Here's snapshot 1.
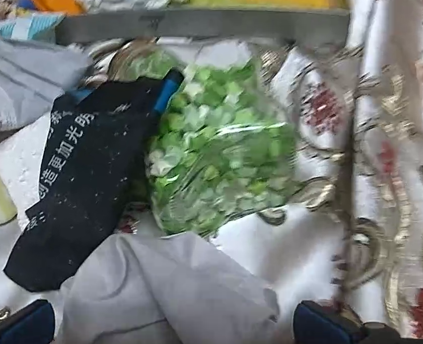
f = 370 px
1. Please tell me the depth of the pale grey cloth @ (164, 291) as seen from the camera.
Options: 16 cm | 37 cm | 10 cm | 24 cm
16 cm
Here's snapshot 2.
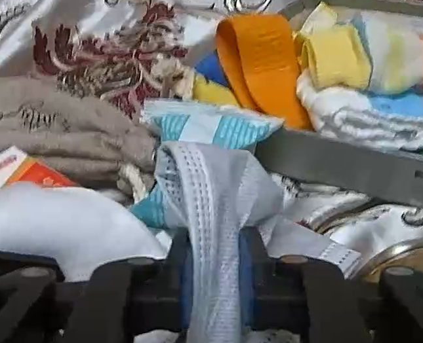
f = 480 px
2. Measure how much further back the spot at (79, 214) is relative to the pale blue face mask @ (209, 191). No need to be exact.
3 cm
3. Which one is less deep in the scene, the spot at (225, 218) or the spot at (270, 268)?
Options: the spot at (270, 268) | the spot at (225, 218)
the spot at (270, 268)
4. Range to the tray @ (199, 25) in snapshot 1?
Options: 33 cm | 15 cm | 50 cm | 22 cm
33 cm
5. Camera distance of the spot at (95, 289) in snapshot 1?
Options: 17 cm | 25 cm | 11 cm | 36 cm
17 cm
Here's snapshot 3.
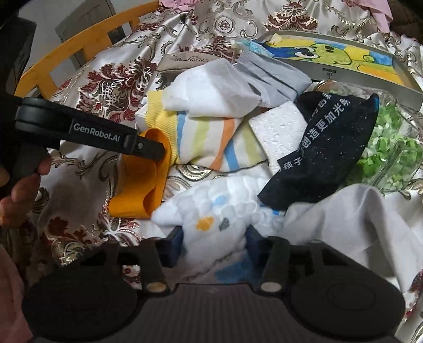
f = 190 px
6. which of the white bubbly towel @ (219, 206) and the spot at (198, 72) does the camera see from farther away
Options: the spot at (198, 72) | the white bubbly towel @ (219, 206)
the spot at (198, 72)
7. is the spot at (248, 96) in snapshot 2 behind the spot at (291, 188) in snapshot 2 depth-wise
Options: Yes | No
Yes
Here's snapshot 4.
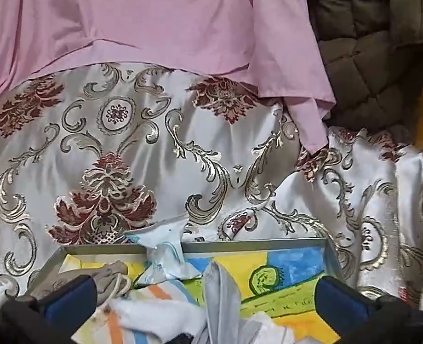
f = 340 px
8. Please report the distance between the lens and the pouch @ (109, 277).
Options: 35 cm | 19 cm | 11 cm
35 cm
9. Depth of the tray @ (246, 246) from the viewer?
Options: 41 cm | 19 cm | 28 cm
41 cm
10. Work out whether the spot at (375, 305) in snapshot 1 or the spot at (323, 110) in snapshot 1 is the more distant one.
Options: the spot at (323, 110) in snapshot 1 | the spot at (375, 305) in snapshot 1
the spot at (323, 110) in snapshot 1
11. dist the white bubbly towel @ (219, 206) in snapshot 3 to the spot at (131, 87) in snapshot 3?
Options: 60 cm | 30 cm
30 cm
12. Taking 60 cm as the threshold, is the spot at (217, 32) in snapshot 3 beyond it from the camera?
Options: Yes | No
No
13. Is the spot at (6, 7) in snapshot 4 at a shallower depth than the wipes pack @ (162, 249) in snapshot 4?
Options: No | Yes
No
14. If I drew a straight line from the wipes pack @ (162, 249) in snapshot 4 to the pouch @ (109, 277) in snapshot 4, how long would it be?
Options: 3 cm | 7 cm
7 cm
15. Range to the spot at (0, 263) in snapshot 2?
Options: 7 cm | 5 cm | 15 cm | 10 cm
15 cm
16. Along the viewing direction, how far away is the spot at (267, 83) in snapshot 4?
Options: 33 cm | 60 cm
60 cm
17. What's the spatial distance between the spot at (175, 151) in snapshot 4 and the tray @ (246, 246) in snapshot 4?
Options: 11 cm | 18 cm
18 cm
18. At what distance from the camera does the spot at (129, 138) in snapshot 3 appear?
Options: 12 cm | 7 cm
12 cm
